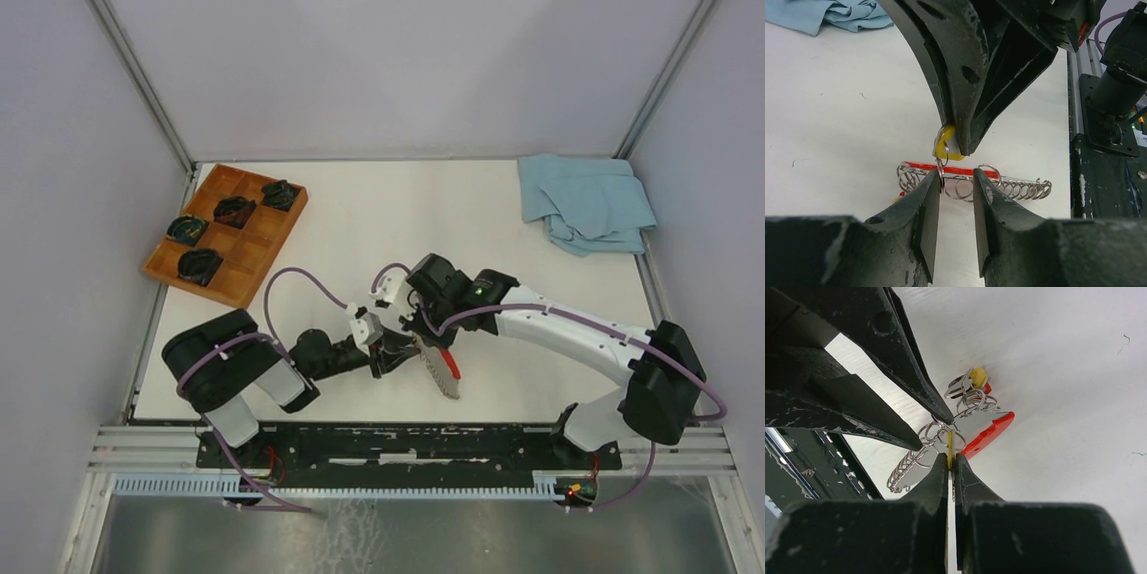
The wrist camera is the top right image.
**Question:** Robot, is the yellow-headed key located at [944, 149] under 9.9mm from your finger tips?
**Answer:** no

